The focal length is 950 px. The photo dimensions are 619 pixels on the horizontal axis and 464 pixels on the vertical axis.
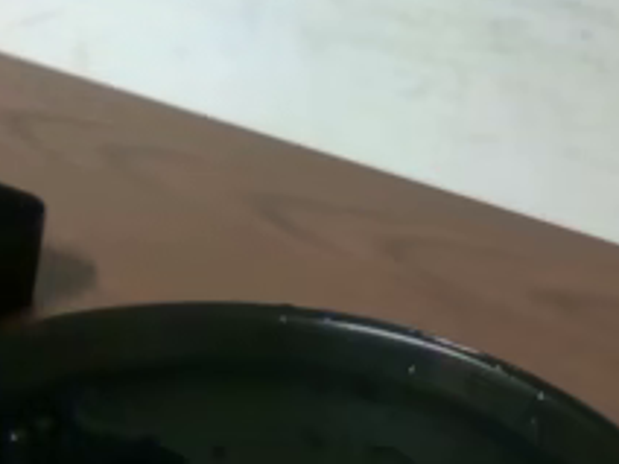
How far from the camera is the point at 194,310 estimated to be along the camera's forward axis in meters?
0.439

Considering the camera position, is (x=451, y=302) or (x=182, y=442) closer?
(x=182, y=442)

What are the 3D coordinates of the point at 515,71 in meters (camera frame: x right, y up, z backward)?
(0.130, 0.101, -0.593)

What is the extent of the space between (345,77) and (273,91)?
5.9 cm

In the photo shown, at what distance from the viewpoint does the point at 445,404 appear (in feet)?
1.334

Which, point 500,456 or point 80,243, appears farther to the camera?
point 80,243

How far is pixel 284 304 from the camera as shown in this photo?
451 mm

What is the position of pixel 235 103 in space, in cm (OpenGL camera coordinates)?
(-4.9, 9.0, -70.3)

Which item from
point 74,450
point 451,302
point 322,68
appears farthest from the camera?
point 322,68

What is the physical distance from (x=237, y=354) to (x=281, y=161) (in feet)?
0.845

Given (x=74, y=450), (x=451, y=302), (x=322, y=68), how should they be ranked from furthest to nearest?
(x=322, y=68) > (x=451, y=302) > (x=74, y=450)

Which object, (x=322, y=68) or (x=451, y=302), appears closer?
(x=451, y=302)

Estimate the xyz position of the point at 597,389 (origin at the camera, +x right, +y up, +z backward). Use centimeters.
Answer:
(14.1, -7.7, -44.7)

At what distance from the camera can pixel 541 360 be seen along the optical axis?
468 millimetres

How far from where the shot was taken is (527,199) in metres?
0.619

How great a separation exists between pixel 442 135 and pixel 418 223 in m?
0.069

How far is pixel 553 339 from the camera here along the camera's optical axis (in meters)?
0.487

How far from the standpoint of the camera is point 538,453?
380mm

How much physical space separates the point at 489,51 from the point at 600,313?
18.4 centimetres

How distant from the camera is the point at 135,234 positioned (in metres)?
0.550

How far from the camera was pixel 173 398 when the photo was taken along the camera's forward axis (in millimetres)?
402

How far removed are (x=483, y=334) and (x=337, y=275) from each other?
90 millimetres

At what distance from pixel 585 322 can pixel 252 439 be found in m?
0.217
